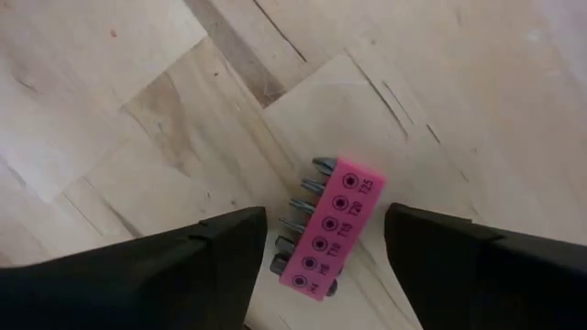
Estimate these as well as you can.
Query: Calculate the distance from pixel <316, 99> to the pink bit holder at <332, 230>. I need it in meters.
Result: 0.038 m.
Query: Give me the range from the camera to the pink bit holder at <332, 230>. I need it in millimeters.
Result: 88 mm.
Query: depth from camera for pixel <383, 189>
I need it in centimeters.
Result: 8.9 cm.
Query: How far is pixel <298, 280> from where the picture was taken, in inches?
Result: 3.6 in.
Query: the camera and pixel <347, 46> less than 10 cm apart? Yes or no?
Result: Yes.
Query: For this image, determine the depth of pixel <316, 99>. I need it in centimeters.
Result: 8.4 cm.
